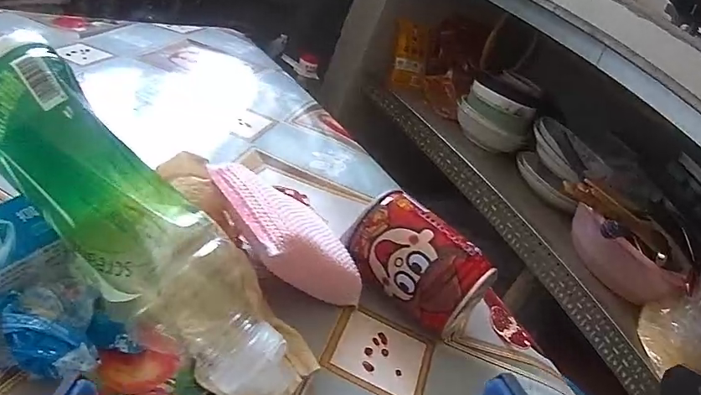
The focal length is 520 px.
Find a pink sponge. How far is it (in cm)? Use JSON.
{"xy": [294, 243], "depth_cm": 29.0}
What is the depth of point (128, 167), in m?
0.24
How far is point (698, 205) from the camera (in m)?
0.77
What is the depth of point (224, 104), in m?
0.53
